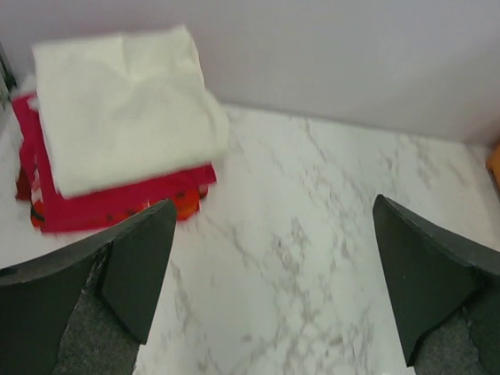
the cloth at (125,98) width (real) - 0.17 meters
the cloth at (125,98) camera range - 0.39 meters
